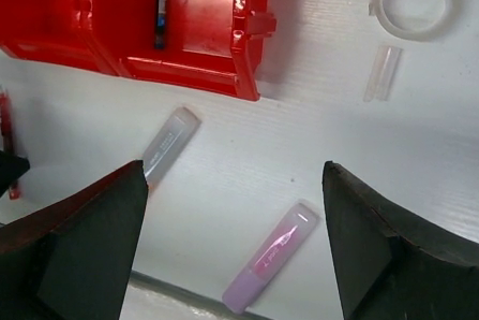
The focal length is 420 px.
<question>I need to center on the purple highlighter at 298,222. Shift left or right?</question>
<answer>right</answer>
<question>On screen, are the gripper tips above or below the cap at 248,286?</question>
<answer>above</answer>
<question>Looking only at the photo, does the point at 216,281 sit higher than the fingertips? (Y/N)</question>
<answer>N</answer>
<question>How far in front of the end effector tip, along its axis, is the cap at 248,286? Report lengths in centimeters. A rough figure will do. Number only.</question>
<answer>4</answer>
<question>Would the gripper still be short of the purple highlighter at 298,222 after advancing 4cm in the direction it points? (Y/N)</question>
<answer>Y</answer>
